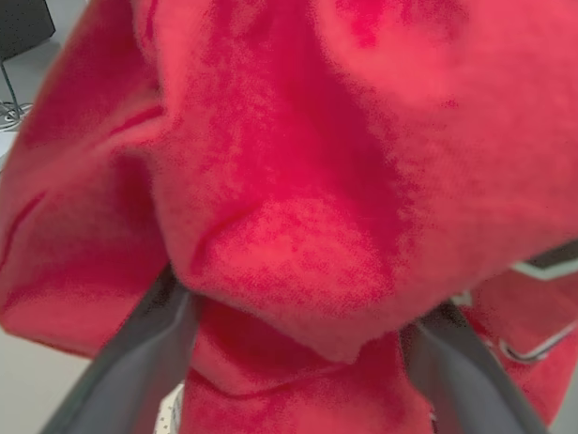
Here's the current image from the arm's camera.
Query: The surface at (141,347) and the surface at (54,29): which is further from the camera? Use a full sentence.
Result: Of the surface at (141,347) and the surface at (54,29), the one farther from the camera is the surface at (54,29).
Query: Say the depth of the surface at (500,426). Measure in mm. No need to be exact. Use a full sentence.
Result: The camera is separated from the surface at (500,426) by 62 mm.
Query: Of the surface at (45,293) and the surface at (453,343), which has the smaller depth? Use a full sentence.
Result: The surface at (45,293) and the surface at (453,343) differ in depth, and the closer of them is the surface at (453,343).
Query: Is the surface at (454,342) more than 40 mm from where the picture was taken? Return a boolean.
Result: true
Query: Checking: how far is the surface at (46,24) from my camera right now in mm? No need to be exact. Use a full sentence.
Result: From the viewpoint of this photo, the surface at (46,24) is 1960 mm away.
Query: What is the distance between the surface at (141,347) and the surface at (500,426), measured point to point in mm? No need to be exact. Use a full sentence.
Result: The Euclidean distance from the surface at (141,347) to the surface at (500,426) measures 56 mm.
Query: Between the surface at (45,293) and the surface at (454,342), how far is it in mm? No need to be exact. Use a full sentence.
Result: The surface at (454,342) and the surface at (45,293) sit about 91 mm from each other.
